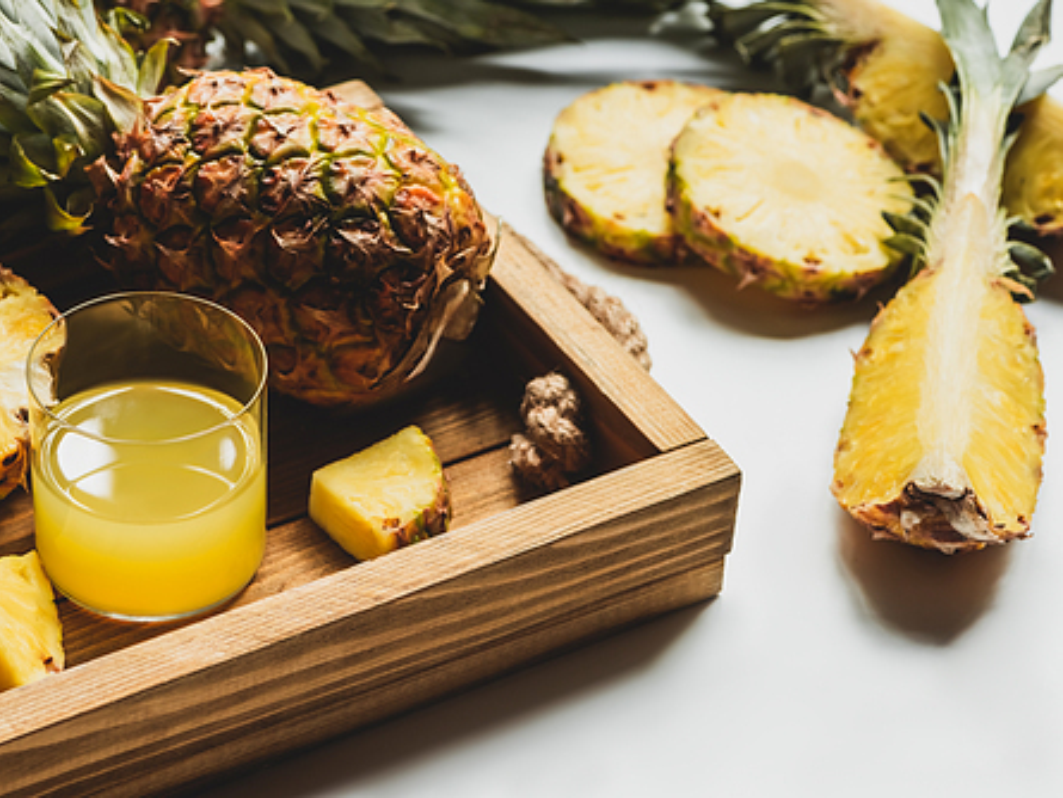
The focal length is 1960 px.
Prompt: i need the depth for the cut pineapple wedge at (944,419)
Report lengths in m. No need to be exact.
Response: about 0.73 m

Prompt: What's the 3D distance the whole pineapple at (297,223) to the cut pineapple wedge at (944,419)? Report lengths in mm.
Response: about 252 mm

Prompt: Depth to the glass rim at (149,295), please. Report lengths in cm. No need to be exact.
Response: about 67 cm

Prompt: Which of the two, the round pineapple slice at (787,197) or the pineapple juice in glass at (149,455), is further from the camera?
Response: the round pineapple slice

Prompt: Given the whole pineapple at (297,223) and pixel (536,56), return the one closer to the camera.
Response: the whole pineapple at (297,223)

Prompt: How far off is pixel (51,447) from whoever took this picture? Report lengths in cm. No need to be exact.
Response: about 65 cm

